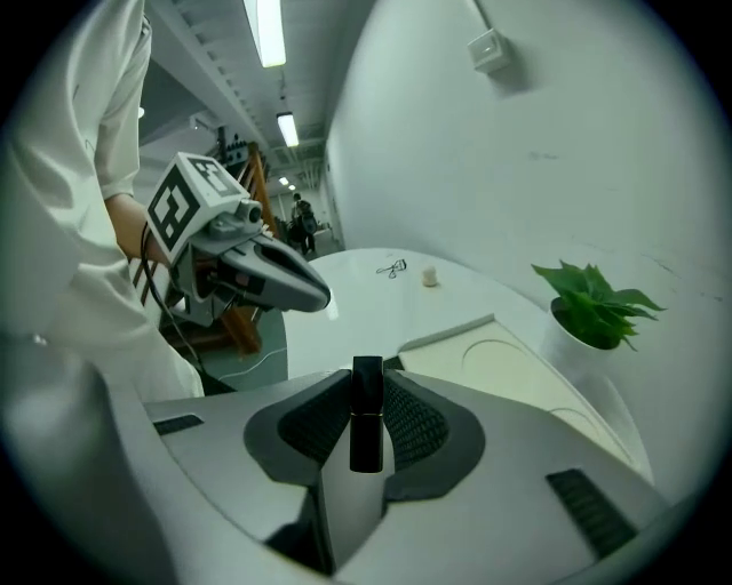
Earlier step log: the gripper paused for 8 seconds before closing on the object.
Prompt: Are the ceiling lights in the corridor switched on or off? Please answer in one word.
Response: On

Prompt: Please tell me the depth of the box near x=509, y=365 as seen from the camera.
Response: About 14.0 cm from the camera.

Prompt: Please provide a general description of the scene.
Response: A gripper holds a small black object above a white table beside a pale wall. On the table are a potted green plant, a cream-coloured tray, an eyelash curler and a small pale object. To the left, a person in white clothing stands beside a second gripper bearing a cube with black-and-white markers, and a corridor extends into the background.

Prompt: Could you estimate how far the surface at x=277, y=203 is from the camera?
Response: 377.5 cm from the camera.

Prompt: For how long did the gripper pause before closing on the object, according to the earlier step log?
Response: The gripper paused for 8 seconds before closing on the object.

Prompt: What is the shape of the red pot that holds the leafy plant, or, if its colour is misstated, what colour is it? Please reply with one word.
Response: White

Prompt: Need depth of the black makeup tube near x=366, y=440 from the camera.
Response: 10.0 cm.

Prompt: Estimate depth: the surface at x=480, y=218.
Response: Depth: 40.3 cm.

